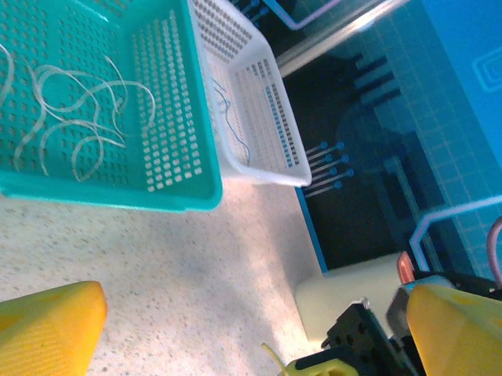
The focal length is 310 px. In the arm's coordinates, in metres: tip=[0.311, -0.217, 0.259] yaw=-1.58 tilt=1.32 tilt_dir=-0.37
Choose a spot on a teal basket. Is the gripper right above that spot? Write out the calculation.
Teal basket: pixel (166, 170)
Spot straight below the gripper: left of the picture
Offset right in the picture ~ 0.083 m
Offset up in the picture ~ 0.210 m
Picture right, in the arm's axes = (cos(yaw), sin(yaw)) = (cos(-1.58), sin(-1.58)) = (-0.009, -1.000)
Picture up, in the arm's axes = (-sin(yaw), cos(yaw)) = (1.000, -0.009)
Move = offset right * picture right + offset up * picture up = 0.083 * (-0.009, -1.000) + 0.210 * (1.000, -0.009) = (0.209, -0.085) m
Target = tip + move = (0.311, -0.217) + (0.209, -0.085) = (0.520, -0.302) m
Distance to move = sqrt(0.209**2 + (-0.085)**2) = 0.226 m
Lined up (within 0.02 m)? 0.226 >= 0.02, so no
